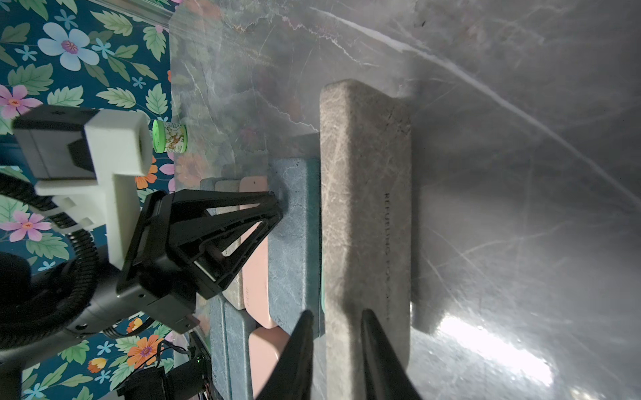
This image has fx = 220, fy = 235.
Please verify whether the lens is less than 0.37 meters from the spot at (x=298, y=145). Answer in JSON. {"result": true}
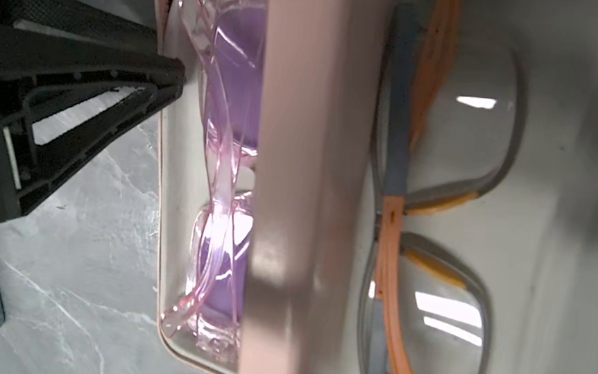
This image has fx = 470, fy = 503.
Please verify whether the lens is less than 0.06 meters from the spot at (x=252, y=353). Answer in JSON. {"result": false}
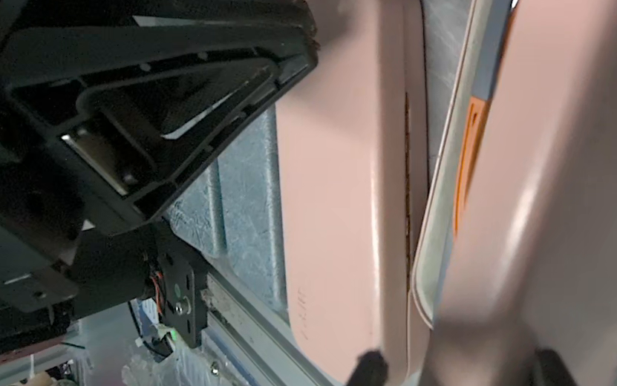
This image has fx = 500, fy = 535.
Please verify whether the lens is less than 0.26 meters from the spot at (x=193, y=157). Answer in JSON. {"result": true}
